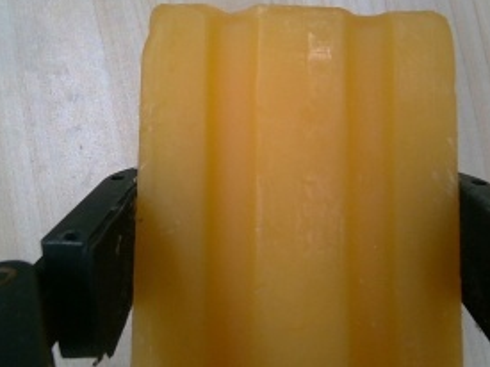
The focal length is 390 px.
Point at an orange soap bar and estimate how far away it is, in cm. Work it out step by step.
Pixel: (296, 241)
Opposite edges: (138, 189), (457, 189)
Apparent size = 457 − 138 = 319 px
Physical size ≈ 6.2 cm
Distance = focal length × physical size / apparent size = 390 × 6.2 / 319 = 7.6 cm
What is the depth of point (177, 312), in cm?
7.3
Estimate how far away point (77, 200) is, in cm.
16.9
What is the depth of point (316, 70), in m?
0.072
